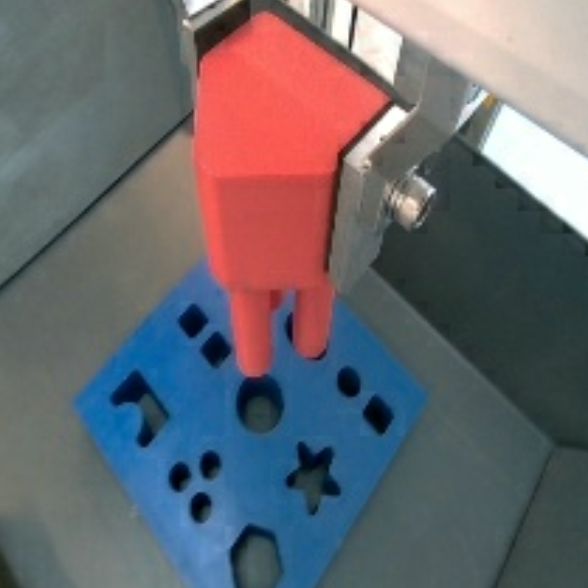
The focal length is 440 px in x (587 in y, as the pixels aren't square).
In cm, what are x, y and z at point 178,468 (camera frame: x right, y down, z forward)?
(-10.0, 11.3, 37.6)

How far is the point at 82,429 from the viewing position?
421 millimetres

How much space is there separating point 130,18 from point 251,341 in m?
0.482

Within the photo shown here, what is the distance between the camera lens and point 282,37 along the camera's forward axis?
0.134m

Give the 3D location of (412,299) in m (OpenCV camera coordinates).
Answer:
(0.129, 0.004, 0.494)

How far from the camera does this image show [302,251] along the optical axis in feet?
0.416

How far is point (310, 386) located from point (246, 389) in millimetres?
64

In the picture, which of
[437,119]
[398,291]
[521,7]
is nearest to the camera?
[521,7]

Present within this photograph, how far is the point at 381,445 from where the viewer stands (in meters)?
0.388

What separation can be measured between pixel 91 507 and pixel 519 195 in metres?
0.430

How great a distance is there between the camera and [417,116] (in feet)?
0.329

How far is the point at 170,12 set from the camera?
0.550 metres

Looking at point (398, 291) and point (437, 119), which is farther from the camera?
point (398, 291)

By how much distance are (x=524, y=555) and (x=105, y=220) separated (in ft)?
1.640

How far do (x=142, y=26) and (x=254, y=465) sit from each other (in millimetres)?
425

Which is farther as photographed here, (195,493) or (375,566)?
(375,566)

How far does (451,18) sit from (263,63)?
70 millimetres

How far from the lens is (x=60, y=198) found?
49.1cm

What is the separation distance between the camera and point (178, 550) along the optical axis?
1.134ft

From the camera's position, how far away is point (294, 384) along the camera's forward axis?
0.402 m

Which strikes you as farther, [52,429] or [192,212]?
[192,212]

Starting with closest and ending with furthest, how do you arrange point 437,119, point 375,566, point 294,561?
1. point 437,119
2. point 294,561
3. point 375,566

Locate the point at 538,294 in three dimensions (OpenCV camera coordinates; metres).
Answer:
(0.213, 0.000, 0.398)
